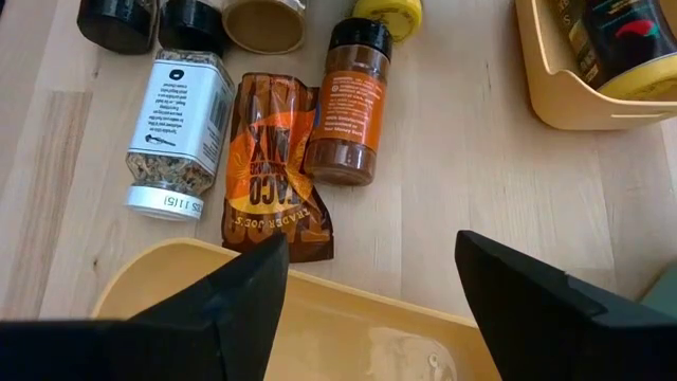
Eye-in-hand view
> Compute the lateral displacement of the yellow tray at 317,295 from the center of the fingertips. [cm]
The sideways correction needed to align the end effector with the yellow tray at 317,295 is 2.4 centimetres to the left.
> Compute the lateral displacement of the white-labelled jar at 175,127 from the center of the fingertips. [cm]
The sideways correction needed to align the end effector with the white-labelled jar at 175,127 is 11.0 centimetres to the left.
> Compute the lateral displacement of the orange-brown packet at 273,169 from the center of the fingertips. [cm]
The sideways correction needed to align the end effector with the orange-brown packet at 273,169 is 5.2 centimetres to the left.
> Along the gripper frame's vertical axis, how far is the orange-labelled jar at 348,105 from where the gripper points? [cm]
For the arm to point straight at the orange-labelled jar at 348,105, its up/down shift in the gripper frame is 3.1 centimetres up.
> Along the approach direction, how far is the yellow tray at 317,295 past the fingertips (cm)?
Looking down the gripper's axis, the fingertips are behind the yellow tray at 317,295 by 8.6 centimetres.
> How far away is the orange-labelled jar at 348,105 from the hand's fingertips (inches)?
The Euclidean distance from the gripper fingertips to the orange-labelled jar at 348,105 is 4.9 inches.
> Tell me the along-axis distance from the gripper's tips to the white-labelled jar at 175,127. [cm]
Projected onto the approach axis, the distance from the fingertips to the white-labelled jar at 175,127 comes to 11.1 centimetres.
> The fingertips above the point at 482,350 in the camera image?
Yes.
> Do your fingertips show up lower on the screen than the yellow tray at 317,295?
No.
